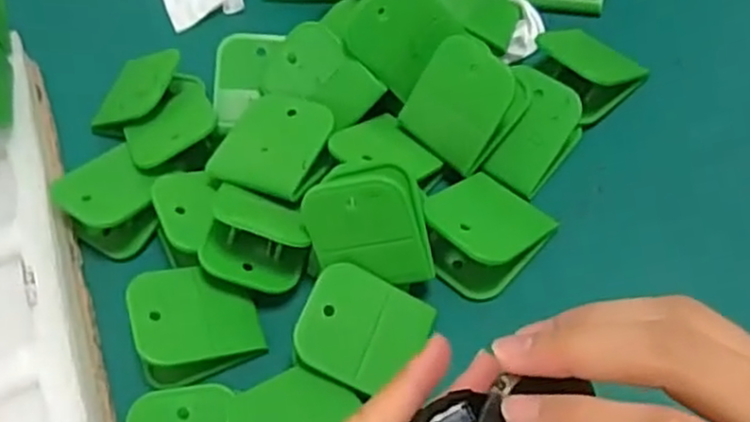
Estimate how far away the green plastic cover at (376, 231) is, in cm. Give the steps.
Edges: (303, 222), (425, 222)
True span ≈ 5.3 cm
Span in the image = 425 - 303 = 122 px
Focal length ≈ 720 px
Distance = focal length · true span / span in the image = 720 · 5.3 / 122 = 31.3 cm
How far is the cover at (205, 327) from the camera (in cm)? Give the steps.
Edges: (133, 340), (255, 305)
True span ≈ 5.7 cm
Span in the image = √((255 - 133)² + (340 - 305)²) = 127 px
Distance = focal length · true span / span in the image = 720 · 5.7 / 127 = 32.3 cm
